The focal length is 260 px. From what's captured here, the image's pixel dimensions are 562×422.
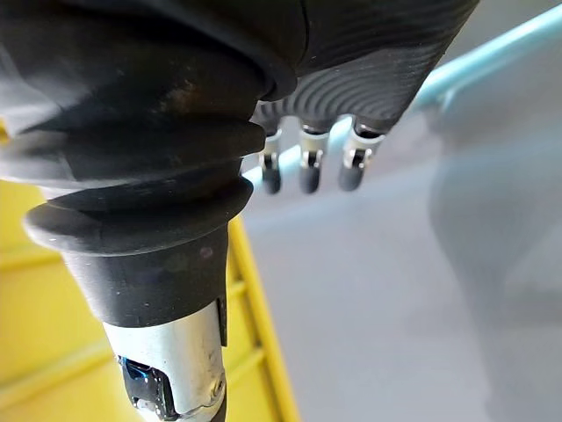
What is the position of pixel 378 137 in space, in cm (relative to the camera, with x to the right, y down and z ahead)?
(5.1, -4.1, 13.0)

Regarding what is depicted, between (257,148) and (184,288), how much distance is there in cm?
3.8

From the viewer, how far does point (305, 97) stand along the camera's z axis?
8.4 cm

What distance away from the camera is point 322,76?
0.241ft

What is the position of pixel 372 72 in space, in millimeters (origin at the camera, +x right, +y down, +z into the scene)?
(27, -41, 72)

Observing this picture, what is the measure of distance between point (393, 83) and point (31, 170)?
87mm

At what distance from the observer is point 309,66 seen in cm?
6.6

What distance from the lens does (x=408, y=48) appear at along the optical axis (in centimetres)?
6.3

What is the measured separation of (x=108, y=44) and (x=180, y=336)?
0.061 metres

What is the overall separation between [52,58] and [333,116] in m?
0.077

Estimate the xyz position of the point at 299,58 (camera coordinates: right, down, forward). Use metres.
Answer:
(0.006, -0.037, 0.060)

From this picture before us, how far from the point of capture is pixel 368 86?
0.077 metres

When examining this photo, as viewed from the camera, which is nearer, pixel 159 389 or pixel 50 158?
pixel 50 158

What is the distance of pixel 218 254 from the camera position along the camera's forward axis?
0.069 metres

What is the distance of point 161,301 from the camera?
0.062m

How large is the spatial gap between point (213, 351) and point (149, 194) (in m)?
0.047

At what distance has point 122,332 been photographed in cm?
6.4

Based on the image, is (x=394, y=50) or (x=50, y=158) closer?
(x=50, y=158)

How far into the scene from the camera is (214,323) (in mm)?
73

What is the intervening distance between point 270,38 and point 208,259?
49 millimetres
